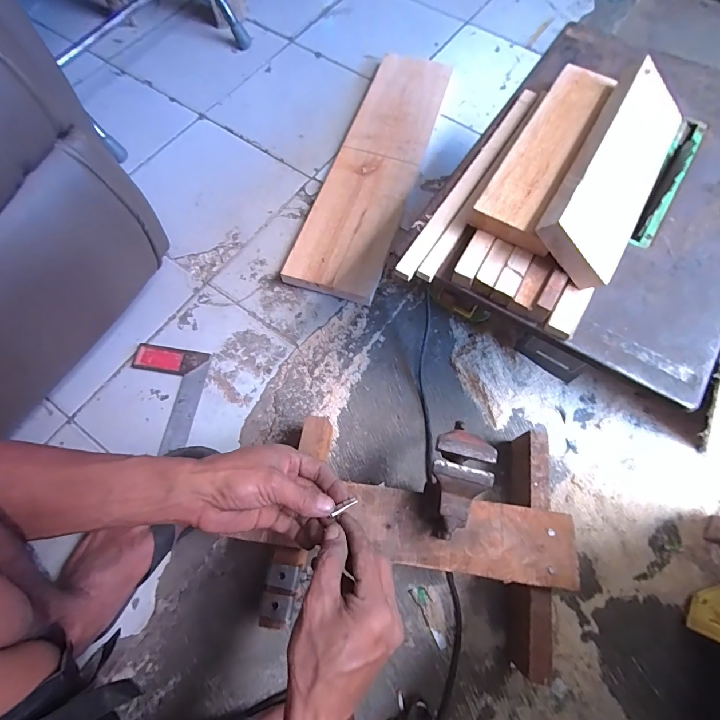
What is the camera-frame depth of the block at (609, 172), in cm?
39.8
